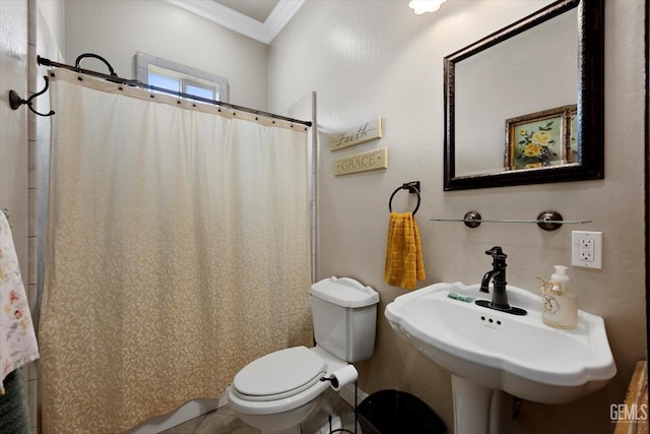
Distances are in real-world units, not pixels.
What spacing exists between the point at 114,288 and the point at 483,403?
1.65 m

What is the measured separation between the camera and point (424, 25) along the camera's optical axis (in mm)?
1277

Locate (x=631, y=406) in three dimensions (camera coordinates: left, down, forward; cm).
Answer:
(-65, 40, 57)

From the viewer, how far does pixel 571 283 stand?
2.85 feet

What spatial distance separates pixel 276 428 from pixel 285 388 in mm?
170

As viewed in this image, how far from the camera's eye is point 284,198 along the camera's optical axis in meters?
1.86

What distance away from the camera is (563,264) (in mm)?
881

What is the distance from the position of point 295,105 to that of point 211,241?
51.3 inches

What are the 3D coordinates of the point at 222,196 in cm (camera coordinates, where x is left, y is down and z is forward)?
(62, -12, 163)

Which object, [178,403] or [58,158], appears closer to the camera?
[58,158]

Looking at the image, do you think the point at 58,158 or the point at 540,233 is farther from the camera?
the point at 58,158

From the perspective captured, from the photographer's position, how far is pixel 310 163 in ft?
6.68

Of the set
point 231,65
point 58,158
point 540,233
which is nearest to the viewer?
point 540,233

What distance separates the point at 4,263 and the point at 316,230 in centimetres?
156

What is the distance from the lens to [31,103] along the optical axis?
1070 mm

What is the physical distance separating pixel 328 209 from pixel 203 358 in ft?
3.93

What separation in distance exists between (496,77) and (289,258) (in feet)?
4.91

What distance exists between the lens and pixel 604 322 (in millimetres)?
805

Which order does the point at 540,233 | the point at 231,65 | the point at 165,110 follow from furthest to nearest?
the point at 231,65 > the point at 165,110 > the point at 540,233

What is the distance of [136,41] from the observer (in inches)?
78.2

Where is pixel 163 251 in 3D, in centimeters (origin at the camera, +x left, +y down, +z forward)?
(88, 19, 146)

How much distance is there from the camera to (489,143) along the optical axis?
1.07m
